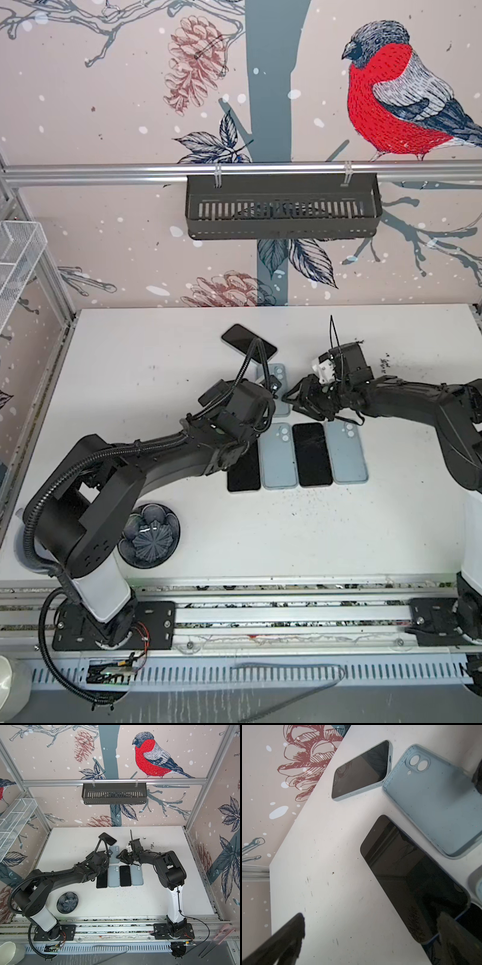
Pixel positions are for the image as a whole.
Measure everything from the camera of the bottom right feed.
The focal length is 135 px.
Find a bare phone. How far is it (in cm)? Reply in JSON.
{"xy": [413, 878], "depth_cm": 16.1}
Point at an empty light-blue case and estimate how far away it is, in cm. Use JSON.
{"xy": [449, 801], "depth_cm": 15.7}
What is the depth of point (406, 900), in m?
0.161
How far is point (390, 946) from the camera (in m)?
0.171
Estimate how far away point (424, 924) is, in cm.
14.3
